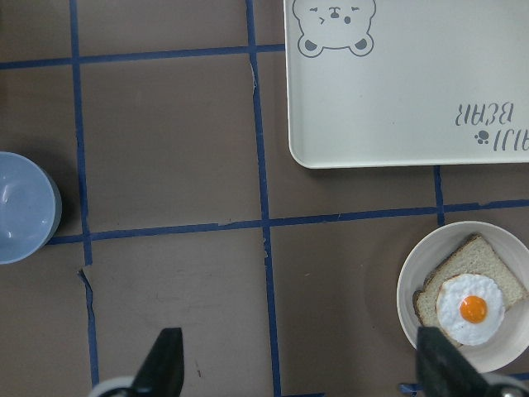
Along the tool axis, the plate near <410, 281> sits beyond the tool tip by 347 millimeters.
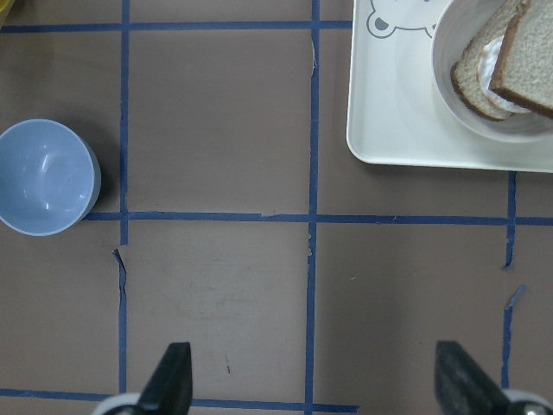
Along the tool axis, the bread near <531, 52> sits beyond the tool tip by 302 millimeters.
